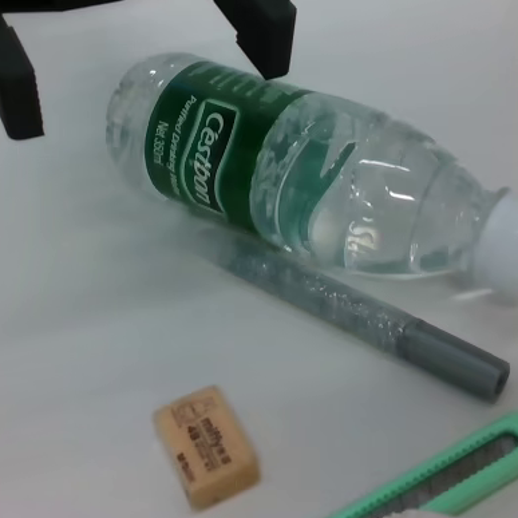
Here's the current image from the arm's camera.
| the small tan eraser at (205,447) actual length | 3.3 cm |
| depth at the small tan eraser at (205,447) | 23.9 cm |
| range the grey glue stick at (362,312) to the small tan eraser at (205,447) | 7.0 cm |
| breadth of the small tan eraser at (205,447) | 2.2 cm |
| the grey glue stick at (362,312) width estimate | 1.4 cm |
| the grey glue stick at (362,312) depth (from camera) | 27.2 cm |
